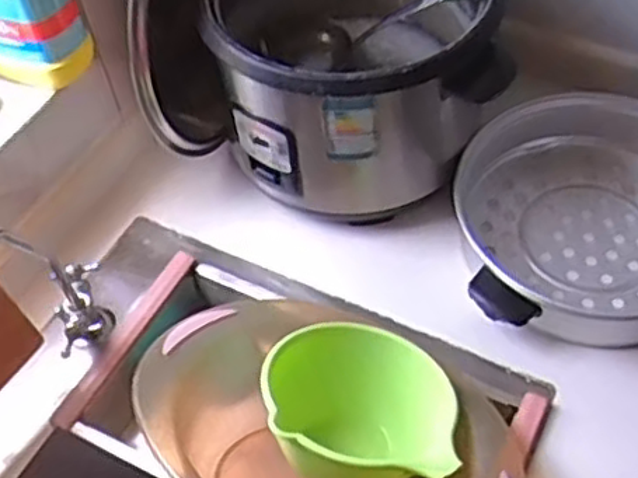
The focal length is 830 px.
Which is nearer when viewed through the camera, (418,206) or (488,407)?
(488,407)

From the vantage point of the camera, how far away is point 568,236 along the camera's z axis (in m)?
0.83

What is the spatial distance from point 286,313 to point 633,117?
16.05 inches

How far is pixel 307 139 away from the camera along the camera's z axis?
0.78 meters

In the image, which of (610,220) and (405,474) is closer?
(405,474)

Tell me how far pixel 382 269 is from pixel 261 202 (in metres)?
0.14

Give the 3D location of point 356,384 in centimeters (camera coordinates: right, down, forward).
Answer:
(3.4, 13.2, 75.6)

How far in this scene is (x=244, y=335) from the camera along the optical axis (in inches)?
31.23

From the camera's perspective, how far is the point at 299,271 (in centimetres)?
86.5

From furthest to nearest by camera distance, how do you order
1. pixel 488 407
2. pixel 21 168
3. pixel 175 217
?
1. pixel 175 217
2. pixel 21 168
3. pixel 488 407

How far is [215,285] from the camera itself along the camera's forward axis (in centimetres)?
82.5

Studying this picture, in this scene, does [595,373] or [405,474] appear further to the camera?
[595,373]

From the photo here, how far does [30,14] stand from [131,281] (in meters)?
0.27

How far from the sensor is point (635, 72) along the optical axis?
908mm

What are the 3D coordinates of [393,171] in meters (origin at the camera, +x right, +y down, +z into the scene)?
(0.071, -0.064, 0.795)

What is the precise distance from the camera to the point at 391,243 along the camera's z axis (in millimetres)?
843

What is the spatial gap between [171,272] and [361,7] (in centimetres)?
35.2

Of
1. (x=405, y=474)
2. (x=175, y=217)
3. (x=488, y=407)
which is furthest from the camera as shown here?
(x=175, y=217)

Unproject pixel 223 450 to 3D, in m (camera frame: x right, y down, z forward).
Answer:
(-0.082, 0.182, 0.718)

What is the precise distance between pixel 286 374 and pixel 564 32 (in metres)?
0.50

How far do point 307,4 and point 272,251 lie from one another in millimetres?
269

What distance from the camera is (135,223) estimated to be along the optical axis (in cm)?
86.5

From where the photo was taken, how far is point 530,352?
0.75 m
